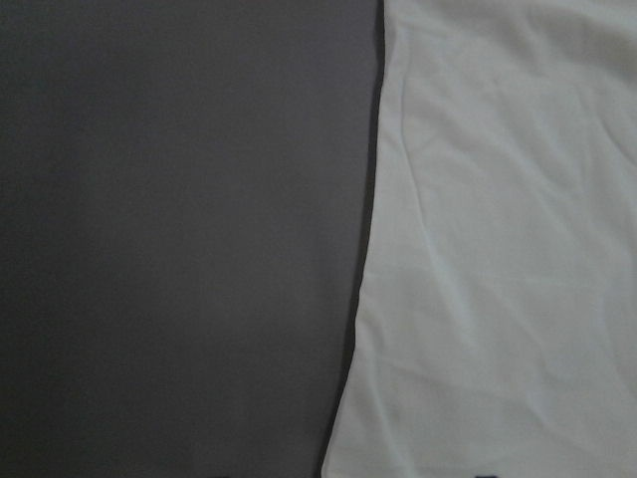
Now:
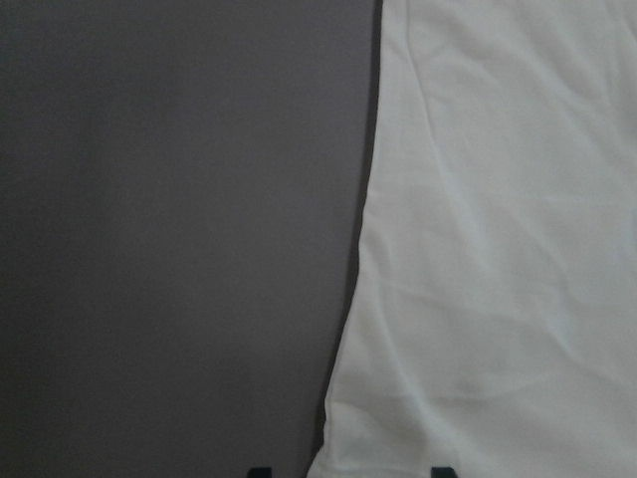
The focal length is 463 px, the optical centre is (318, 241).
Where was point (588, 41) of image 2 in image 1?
[565, 135]
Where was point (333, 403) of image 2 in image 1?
[329, 473]
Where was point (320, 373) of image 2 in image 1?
[318, 444]
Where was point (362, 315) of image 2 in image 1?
[358, 389]
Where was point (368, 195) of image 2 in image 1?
[364, 276]
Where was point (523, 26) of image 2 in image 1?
[506, 121]
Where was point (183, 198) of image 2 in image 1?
[194, 278]
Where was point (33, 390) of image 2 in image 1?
[49, 460]
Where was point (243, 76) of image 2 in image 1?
[252, 164]
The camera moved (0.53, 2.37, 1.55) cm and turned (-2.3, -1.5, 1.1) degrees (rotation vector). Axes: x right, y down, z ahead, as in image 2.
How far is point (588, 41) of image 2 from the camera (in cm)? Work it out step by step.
In image 1: (565, 135)
Lens distortion: small
Without the rotation = (565, 135) rotated by (2.3, 1.5, -1.1) degrees = (581, 109)
Shift in y = 109 - 41 = 68 px
Pixels from centre = 109 - 241 = -132 px
Depth = (focal length * move down - pixels from centre * move ahead) / shift = (463 * 2.37 - (-132) * 1.55) / 68 = (1097.31 - (-204.6)) / 68 = 1301.91 / 68 = 19.1 cm
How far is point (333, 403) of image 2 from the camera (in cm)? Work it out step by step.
In image 1: (329, 473)
Lens distortion: small
Without the rotation = (329, 473) rotated by (2.3, 1.5, -1.1) degrees = (345, 450)
Shift in y = 450 - 403 = 47 px
Pixels from centre = 450 - 241 = 209 px
Depth = (focal length * move down - pixels from centre * move ahead) / shift = (463 * 2.37 - 209 * 1.55) / 47 = (1097.31 - 323.95) / 47 = 773.36 / 47 = 16.5 cm
